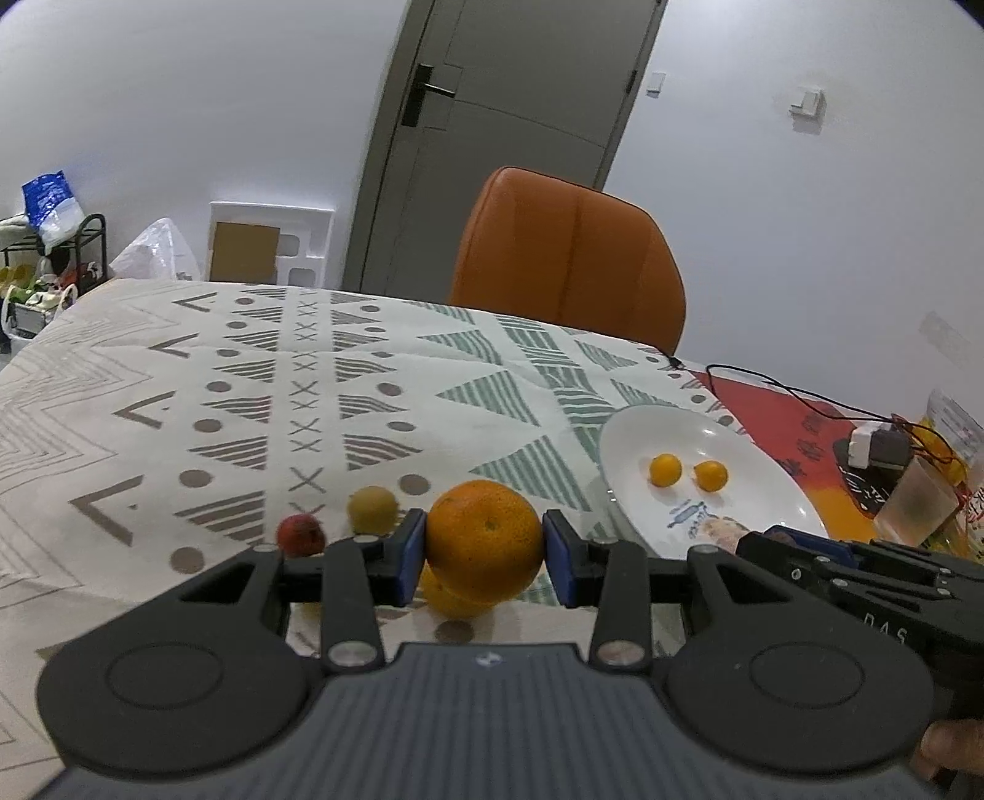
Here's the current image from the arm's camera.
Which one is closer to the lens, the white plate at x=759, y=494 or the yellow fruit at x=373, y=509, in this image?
yellow fruit
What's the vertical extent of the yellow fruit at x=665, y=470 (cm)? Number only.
2.1
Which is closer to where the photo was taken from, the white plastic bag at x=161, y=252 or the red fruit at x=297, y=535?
red fruit
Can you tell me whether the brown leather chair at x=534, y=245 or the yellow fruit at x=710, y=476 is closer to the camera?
yellow fruit
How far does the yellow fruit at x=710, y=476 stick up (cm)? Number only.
1.9
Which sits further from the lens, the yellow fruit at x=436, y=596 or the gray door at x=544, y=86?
gray door
